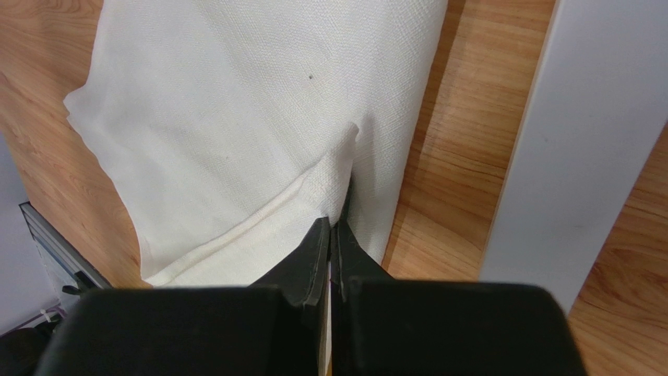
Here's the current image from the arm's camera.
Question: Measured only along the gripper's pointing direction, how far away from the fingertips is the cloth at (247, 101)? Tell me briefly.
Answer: Still 6.7 cm.

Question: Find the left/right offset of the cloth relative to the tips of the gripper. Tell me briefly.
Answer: 4.4 cm left, approximately.

